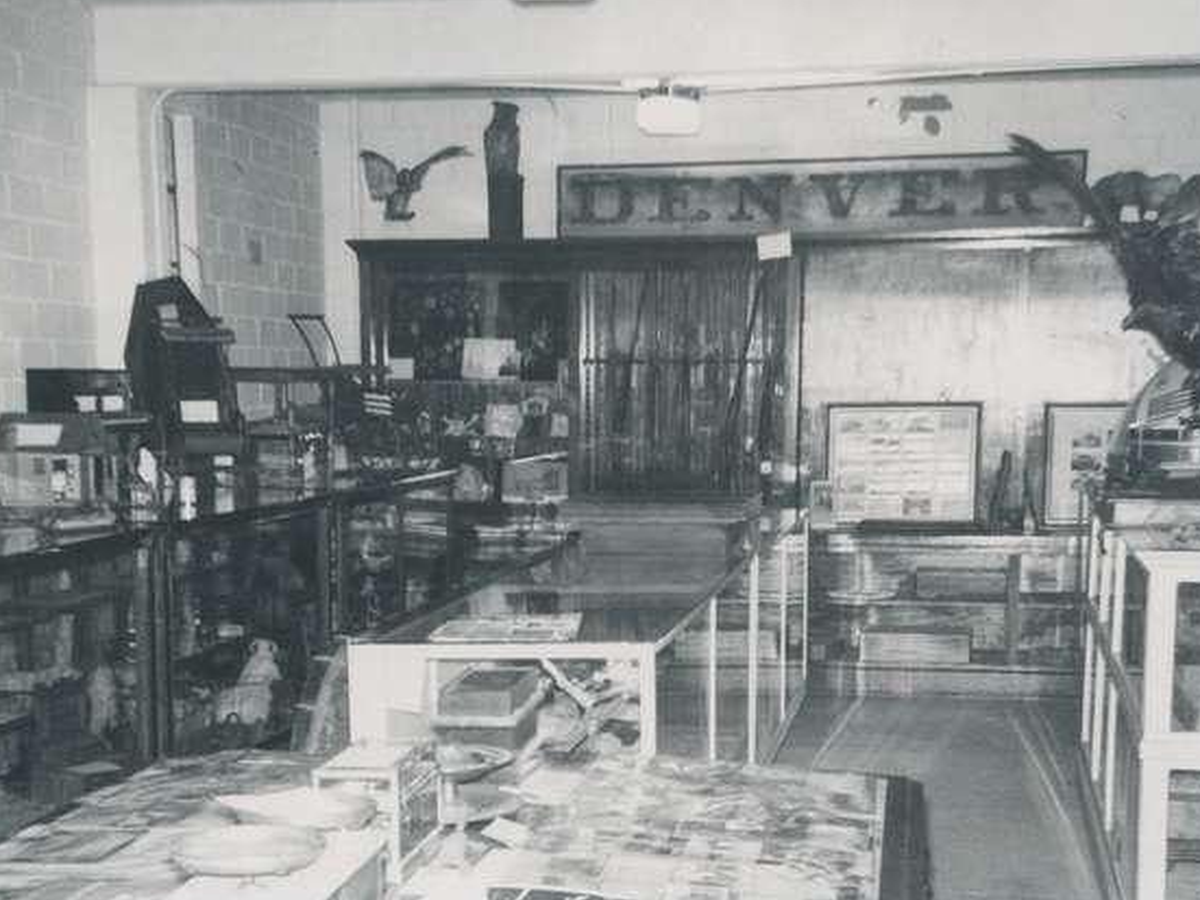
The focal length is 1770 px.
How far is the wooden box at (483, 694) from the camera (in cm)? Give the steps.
Endpoints: (439, 689), (538, 689)
Actual span ≈ 22.1 cm
Apparent span = 538 - 439 = 99 px
Depth = focal length · actual span / apparent span = 1770 · 22.1 / 99 = 395.1 cm
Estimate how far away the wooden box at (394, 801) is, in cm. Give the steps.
Endpoints: (340, 751), (429, 855)
Actual span ≈ 22.0 cm
Apparent span = √((429 - 340)² + (855 - 751)²) = 137 px
Depth = focal length · actual span / apparent span = 1770 · 22.0 / 137 = 284.2 cm
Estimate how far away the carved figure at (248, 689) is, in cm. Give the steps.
Endpoints: (266, 637), (238, 726)
Actual span ≈ 36.9 cm
Apparent span = √((266 - 238)² + (726 - 637)²) = 93 px
Depth = focal length · actual span / apparent span = 1770 · 36.9 / 93 = 702.3 cm
